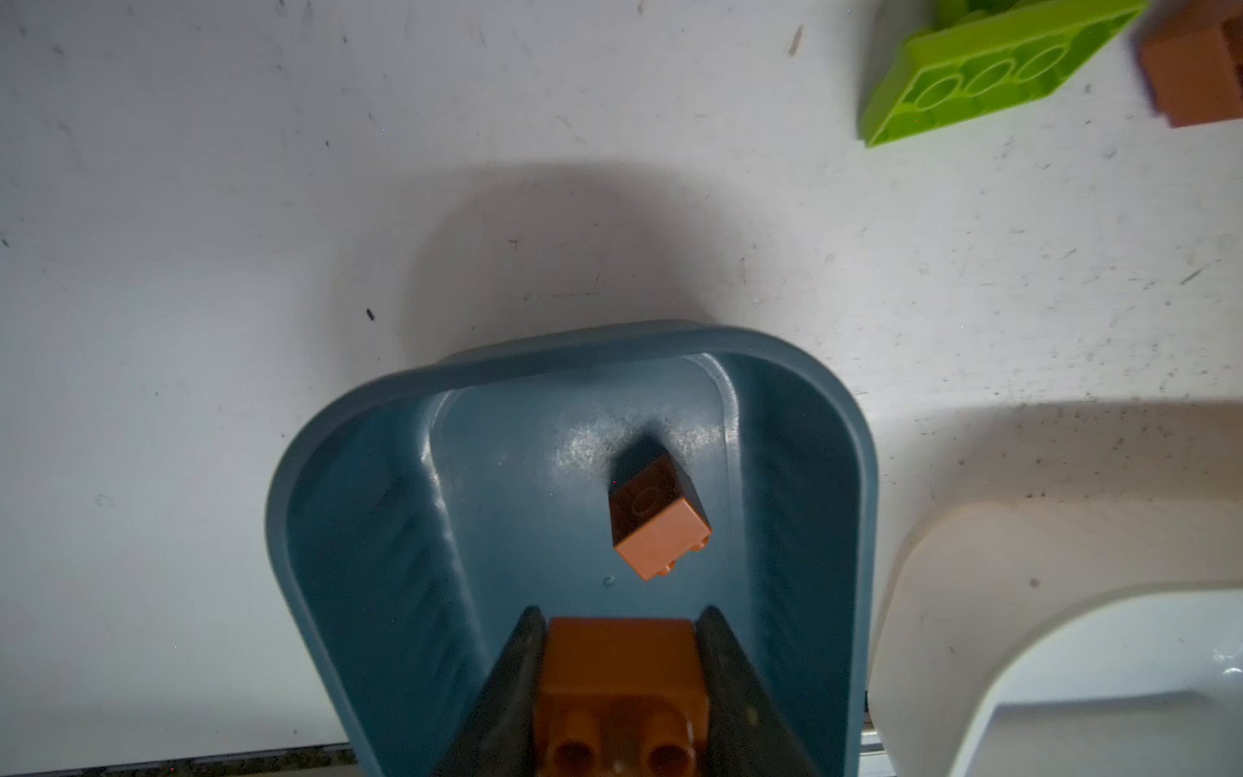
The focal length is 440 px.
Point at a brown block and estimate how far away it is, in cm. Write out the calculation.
Pixel: (662, 527)
Opposite edges: (627, 481), (680, 555)
Apparent size = √((680 - 627)² + (555 - 481)²) = 91 px
Physical size ≈ 3.3 cm
Distance from the camera = focal length × physical size / apparent size = 440 × 3.3 / 91 = 16.0 cm
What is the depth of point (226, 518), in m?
0.18
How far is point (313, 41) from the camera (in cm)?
13.4
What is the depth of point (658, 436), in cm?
17.9
